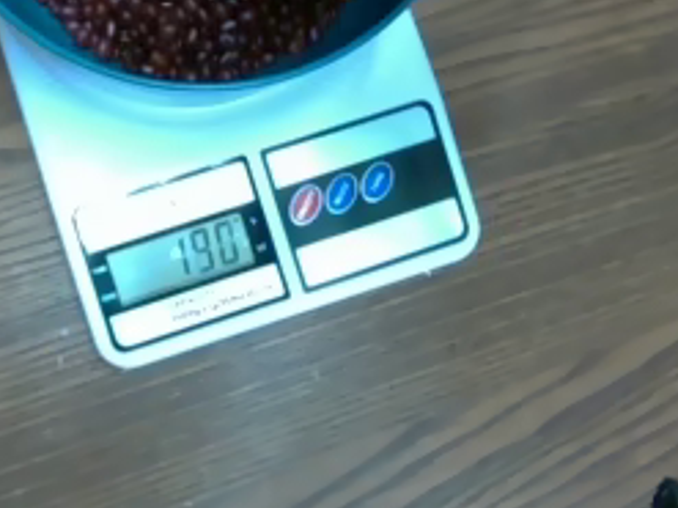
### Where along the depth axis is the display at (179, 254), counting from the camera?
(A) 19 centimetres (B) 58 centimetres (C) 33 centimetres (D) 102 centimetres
C

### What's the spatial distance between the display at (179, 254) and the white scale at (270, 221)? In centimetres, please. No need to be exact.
4 centimetres

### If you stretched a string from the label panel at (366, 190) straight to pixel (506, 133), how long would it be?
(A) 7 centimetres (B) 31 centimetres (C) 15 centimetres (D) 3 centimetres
A

